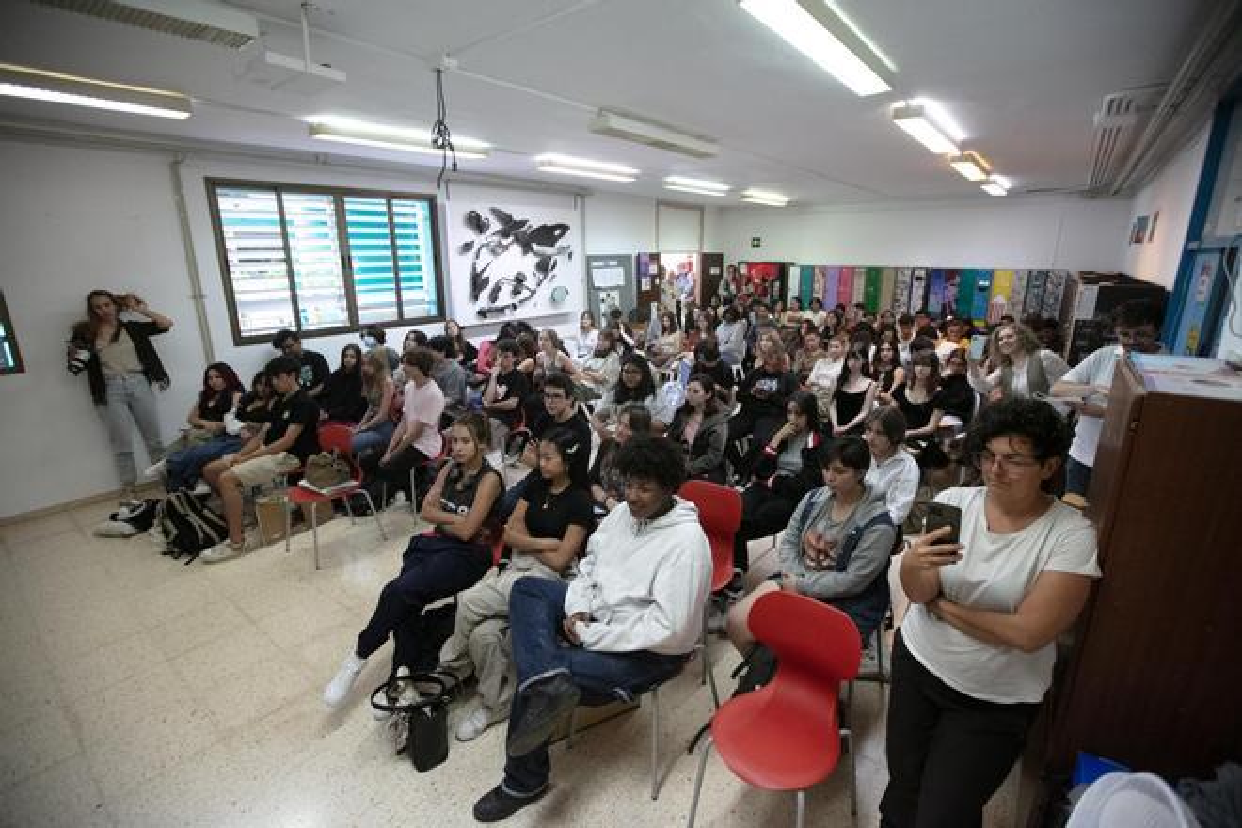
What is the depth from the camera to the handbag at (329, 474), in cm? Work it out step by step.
Opposite edges: (302, 477), (352, 477)
Real size across the view ~ 36.3 cm
Size in pixels = 352 - 302 = 50 px
Focal length ~ 550 px
Depth = focal length * real size / size in pixels = 550 * 36.3 / 50 = 399.3 cm
